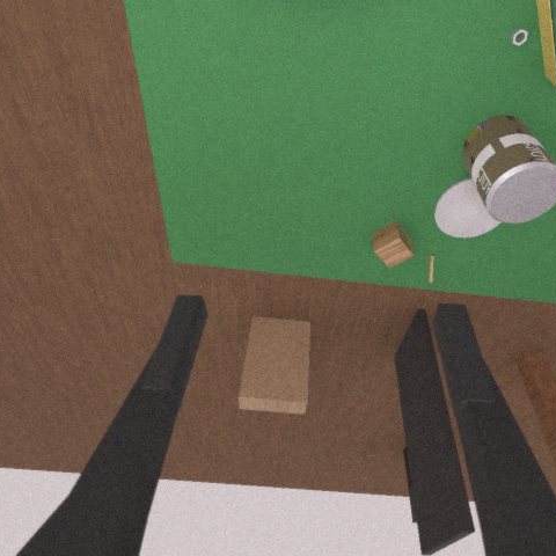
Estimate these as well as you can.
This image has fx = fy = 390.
whats the distance gripper tips -> the block at 393,244
430 millimetres.

Horizontal alignment with the can at 511,170 requires moving which way, left or right?
Right.

lateral offset of the nut at 521,39 from the gripper fingers?
Right 191 millimetres.

Let me know the depth of the nut at 521,39.
386 millimetres.

how far ahead of the gripper tips is the can at 511,170 along its axis
267 millimetres.

